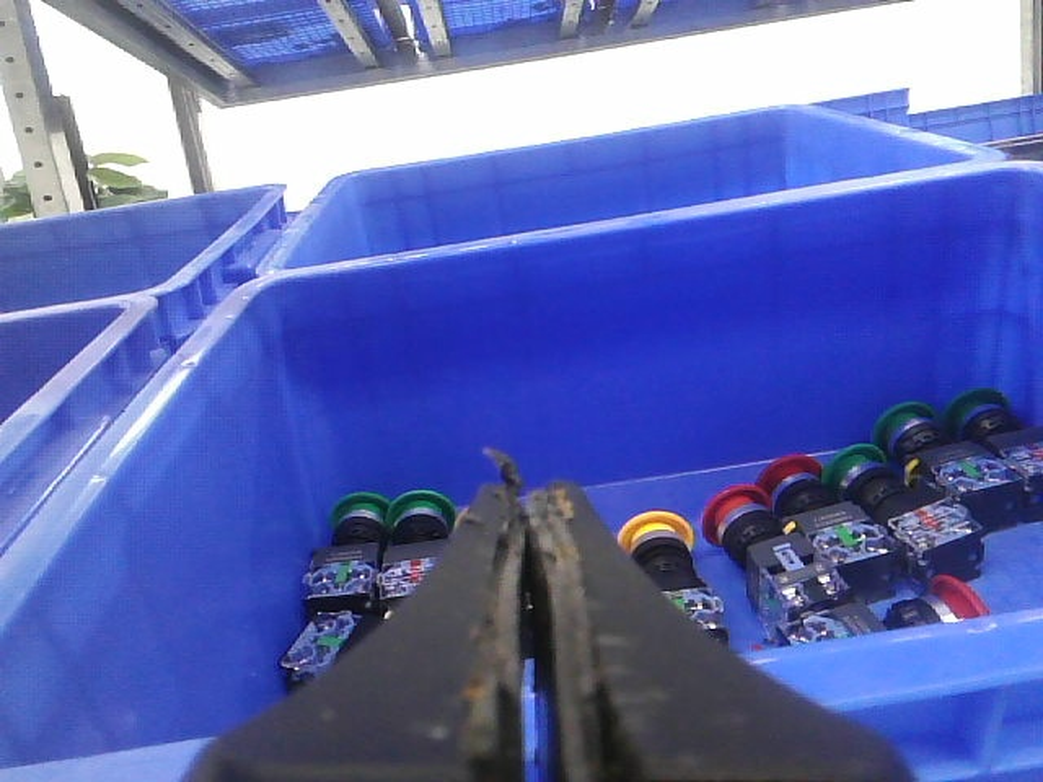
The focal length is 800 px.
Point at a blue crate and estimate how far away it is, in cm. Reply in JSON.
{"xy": [752, 153], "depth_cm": 73.6}
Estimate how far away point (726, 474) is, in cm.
47.2
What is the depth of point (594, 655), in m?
0.070
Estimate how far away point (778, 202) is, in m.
0.422
